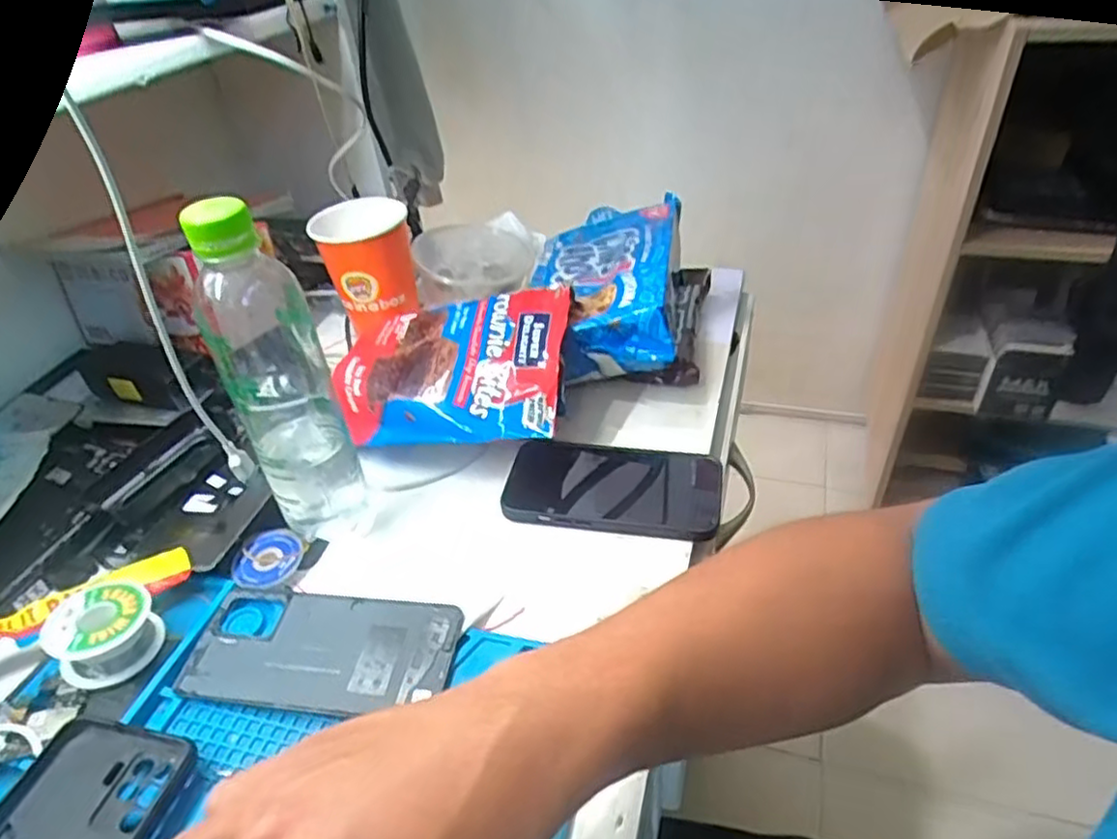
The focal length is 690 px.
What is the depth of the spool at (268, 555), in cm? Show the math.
Opposite edges: (235, 558), (302, 558)
Physical size ≈ 4.5 cm
Apparent size = 302 − 235 = 67 px
Distance from the camera = focal length × physical size ÷ apparent size = 690 × 4.5 ÷ 67 = 46.3 cm
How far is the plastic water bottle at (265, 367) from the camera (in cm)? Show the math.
Opposite edges: (209, 196), (337, 538)
Physical size ≈ 22.1 cm
Apparent size = √((337 − 209)² + (538 − 196)²) = 365 px
Distance from the camera = focal length × physical size ÷ apparent size = 690 × 22.1 ÷ 365 = 41.8 cm
